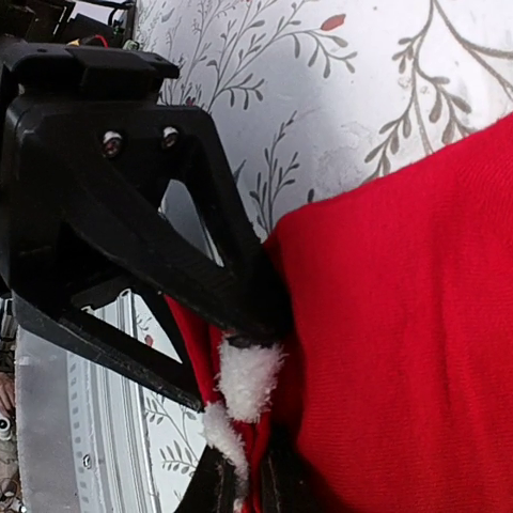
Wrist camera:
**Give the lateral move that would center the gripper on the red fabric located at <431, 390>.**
Approximately 3.6 cm to the right.

